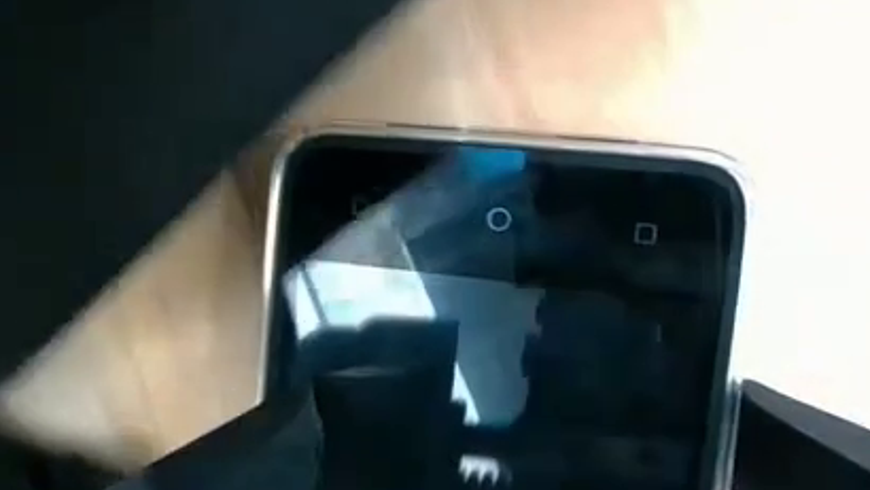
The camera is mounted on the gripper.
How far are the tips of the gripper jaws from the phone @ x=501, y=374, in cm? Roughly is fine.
1
